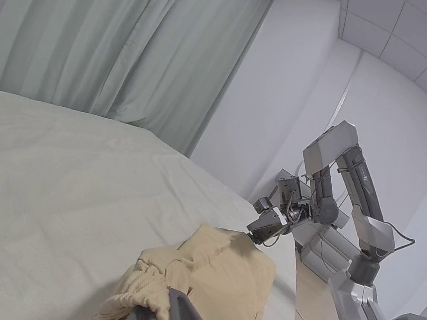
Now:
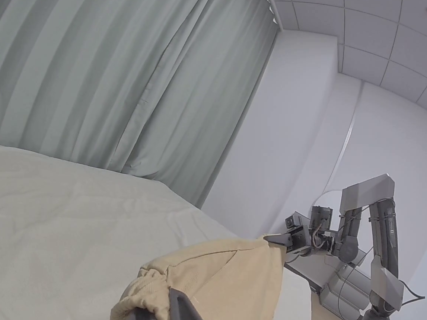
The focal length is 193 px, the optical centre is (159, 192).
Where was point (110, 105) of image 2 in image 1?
[94, 45]
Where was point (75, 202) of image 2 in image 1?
[55, 135]
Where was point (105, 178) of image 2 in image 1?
[89, 120]
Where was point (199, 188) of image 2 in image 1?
[188, 137]
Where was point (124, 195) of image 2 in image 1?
[108, 135]
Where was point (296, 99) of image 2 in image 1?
[291, 57]
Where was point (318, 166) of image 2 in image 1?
[308, 127]
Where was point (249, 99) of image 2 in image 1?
[243, 52]
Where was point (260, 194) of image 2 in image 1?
[248, 148]
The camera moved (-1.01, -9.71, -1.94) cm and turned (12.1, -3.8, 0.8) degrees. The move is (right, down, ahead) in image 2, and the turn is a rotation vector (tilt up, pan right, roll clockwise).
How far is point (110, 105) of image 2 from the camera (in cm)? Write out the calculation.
Same point in image 1: (94, 45)
Lens distortion: too large to triangulate
Depth ≈ 118.6 cm
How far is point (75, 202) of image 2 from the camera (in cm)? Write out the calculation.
Same point in image 1: (55, 135)
Lens distortion: too large to triangulate
Depth ≈ 68.0 cm
